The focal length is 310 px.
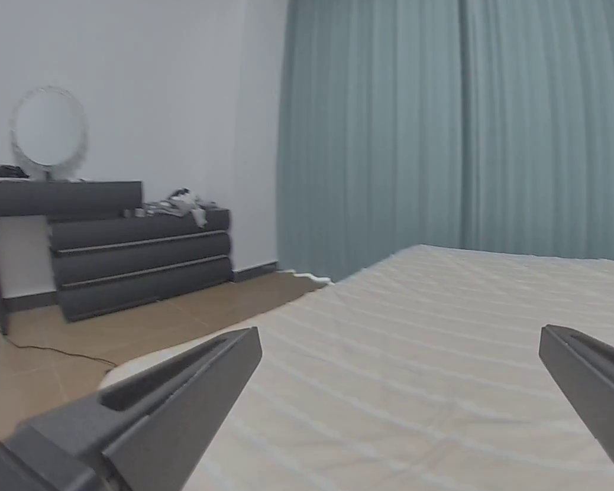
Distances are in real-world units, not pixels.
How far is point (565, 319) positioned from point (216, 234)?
213.0 cm

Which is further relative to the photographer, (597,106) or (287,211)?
(287,211)

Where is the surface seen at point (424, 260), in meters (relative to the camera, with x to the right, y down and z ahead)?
(0.504, 0.076, 1.286)

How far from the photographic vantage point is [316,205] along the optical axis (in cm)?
229.6

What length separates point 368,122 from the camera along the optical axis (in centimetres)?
188.9

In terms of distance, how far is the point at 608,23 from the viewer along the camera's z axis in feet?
2.620

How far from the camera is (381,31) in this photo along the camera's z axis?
1713mm

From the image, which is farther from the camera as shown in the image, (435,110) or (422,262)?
(435,110)

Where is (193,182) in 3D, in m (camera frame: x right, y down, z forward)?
(-0.910, -0.465, 2.418)

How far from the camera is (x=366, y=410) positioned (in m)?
0.466

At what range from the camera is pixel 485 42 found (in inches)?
50.87

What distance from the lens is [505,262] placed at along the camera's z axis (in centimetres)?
113.8

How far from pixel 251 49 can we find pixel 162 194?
1.269 meters

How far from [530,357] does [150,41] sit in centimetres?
273.0

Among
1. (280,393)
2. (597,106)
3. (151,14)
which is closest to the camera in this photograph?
(280,393)

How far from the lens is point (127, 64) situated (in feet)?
6.098

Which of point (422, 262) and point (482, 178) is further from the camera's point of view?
point (482, 178)

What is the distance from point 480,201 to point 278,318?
1.304 metres

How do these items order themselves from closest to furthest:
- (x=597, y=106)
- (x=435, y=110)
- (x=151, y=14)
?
(x=597, y=106), (x=435, y=110), (x=151, y=14)

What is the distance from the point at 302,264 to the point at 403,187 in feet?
3.459

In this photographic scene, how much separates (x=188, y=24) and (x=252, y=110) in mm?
904

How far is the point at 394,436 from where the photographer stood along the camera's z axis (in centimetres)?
40.2

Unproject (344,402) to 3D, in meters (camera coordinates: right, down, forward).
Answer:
(0.050, 0.259, 0.492)
